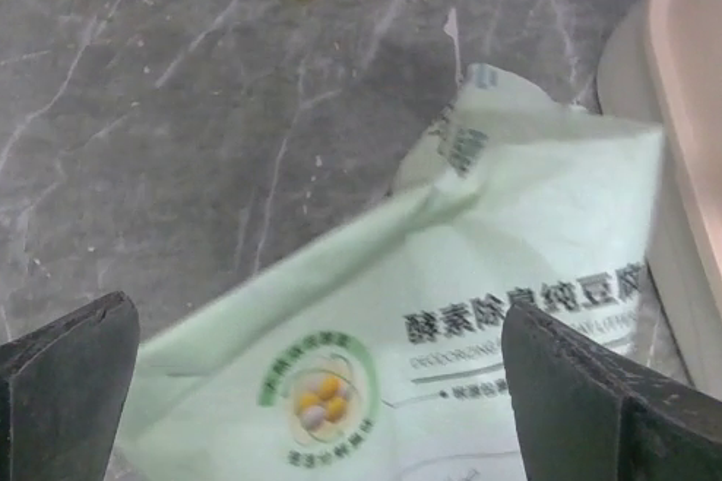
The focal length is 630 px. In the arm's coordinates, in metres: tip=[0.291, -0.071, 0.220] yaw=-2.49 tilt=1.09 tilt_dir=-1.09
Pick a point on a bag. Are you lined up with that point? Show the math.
Bag: at (317, 424)
Spot straight below the gripper: (272, 313)
Offset right in the picture ≈ 0.021 m
Offset up in the picture ≈ -0.036 m
Picture right, in the arm's axes = (cos(yaw), sin(yaw)) = (cos(-2.49), sin(-2.49)) = (-0.795, -0.606)
Picture up, in the arm's axes = (-sin(yaw), cos(yaw)) = (0.606, -0.795)
Move = offset right × picture right + offset up × picture up = 0.021 × (-0.795, -0.606) + (-0.036) × (0.606, -0.795) = (-0.039, 0.016) m
Target = tip + move = (0.291, -0.071) + (-0.039, 0.016) = (0.252, -0.055) m
Length of the move = √((-0.039)² + 0.016²) = 0.042 m
Lined up (within 0.02 m)? 0.042 ≥ 0.02, so no
